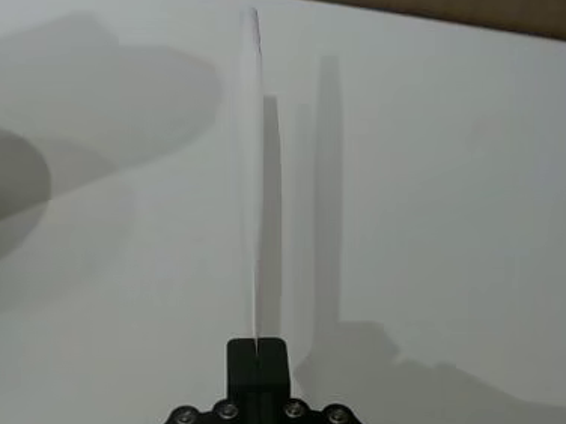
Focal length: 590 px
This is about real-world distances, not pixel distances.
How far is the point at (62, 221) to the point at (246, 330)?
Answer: It comes to 0.082 meters.
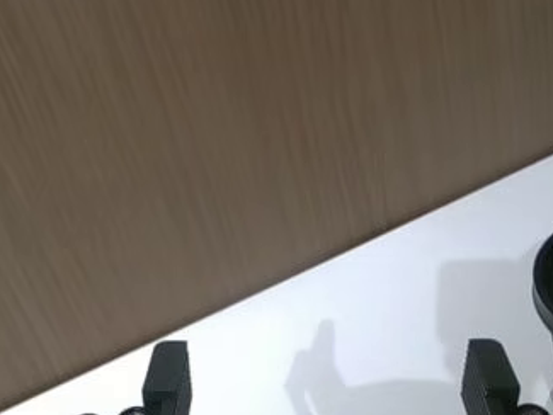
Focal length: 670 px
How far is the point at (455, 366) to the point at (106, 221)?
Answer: It comes to 0.198 meters.
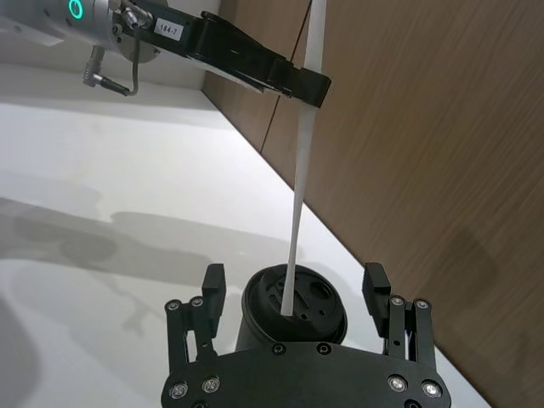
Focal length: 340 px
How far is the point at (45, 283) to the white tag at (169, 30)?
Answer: It comes to 0.268 meters.
